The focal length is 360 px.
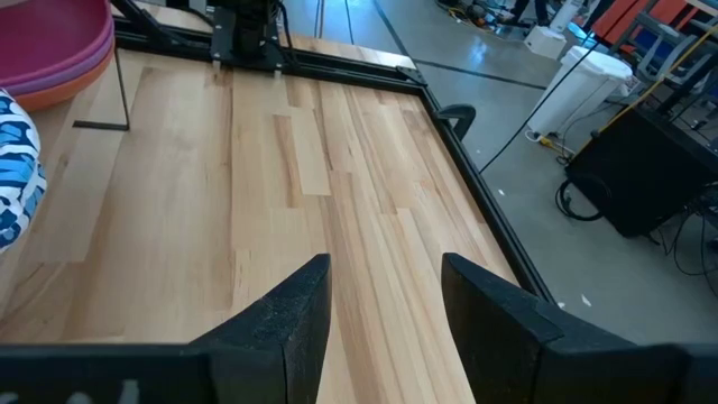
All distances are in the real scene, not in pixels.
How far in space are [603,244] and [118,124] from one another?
2.416 meters

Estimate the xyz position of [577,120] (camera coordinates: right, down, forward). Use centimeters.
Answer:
(170.3, -64.6, 278.8)

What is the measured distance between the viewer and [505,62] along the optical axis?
146.16 inches

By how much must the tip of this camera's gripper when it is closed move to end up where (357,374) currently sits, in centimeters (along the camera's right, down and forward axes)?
(-1.0, 15.3, 25.6)

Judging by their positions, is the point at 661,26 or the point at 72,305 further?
the point at 661,26

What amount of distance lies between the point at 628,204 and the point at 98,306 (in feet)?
8.464

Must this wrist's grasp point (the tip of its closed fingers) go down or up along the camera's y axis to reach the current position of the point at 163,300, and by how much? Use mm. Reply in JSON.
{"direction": "down", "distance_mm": 76}

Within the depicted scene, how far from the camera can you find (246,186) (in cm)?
48.4

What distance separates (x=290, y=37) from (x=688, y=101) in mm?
3746

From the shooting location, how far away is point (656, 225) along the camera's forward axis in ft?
6.717

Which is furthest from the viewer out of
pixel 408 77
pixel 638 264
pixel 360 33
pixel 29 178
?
pixel 360 33

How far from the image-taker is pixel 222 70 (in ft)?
2.115

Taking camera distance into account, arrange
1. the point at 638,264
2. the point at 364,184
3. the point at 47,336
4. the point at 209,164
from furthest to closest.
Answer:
1. the point at 638,264
2. the point at 364,184
3. the point at 209,164
4. the point at 47,336

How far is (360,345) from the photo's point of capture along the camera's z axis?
387mm

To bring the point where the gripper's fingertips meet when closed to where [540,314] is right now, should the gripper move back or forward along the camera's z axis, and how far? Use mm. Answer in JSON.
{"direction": "back", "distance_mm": 42}

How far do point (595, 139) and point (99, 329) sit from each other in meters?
2.640

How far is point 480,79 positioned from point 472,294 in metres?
3.508

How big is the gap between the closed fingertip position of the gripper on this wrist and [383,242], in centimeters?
38.5

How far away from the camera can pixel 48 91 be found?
256 millimetres

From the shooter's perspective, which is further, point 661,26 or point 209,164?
point 661,26

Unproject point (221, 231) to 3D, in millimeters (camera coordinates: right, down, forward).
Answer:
(-160, 33, 427)

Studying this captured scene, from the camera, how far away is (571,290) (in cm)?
177.2

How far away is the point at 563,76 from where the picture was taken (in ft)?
7.994

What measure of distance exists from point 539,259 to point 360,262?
1.687 m

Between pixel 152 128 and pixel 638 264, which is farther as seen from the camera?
pixel 638 264

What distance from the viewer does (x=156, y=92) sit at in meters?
0.552

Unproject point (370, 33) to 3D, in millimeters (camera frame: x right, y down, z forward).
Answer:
(120, -1490, 3156)
